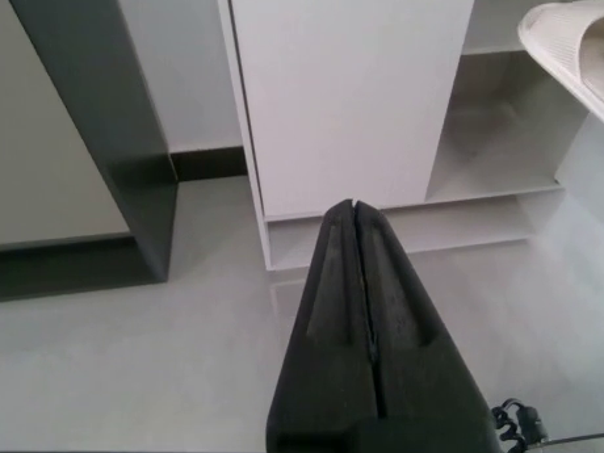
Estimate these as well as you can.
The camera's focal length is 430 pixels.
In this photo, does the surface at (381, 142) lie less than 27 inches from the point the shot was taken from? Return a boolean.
true
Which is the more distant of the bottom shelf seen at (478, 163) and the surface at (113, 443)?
the bottom shelf seen at (478, 163)
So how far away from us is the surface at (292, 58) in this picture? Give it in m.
Approximately 0.410 meters.
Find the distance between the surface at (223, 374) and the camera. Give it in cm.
That's 55.6 centimeters.
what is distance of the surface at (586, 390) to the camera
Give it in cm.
53.5 centimeters or so.
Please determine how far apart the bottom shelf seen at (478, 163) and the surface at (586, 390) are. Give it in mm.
Around 338 millimeters, point to point.
